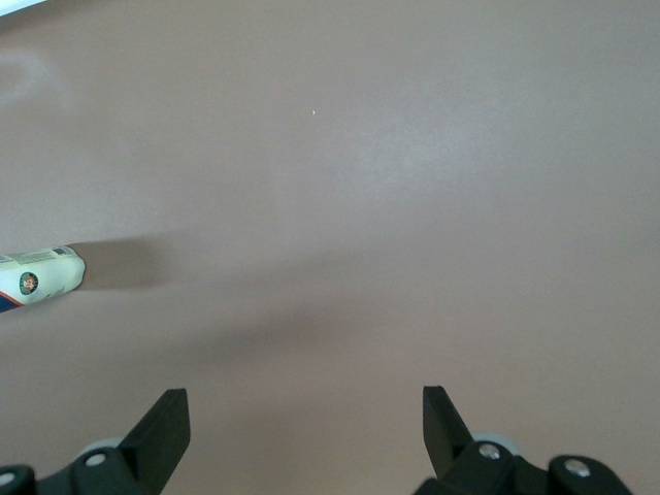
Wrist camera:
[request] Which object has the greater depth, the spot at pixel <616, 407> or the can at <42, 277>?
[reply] It would be the spot at pixel <616, 407>.
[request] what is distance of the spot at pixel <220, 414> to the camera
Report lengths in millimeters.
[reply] Its depth is about 633mm.
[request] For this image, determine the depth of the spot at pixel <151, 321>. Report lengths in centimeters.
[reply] Estimated at 62.0cm.
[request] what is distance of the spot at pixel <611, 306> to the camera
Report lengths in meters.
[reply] Roughly 0.580m.
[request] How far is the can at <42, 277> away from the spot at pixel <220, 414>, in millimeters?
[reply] Around 323mm, point to point.
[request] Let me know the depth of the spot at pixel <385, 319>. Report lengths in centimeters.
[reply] It's 60.1cm away.
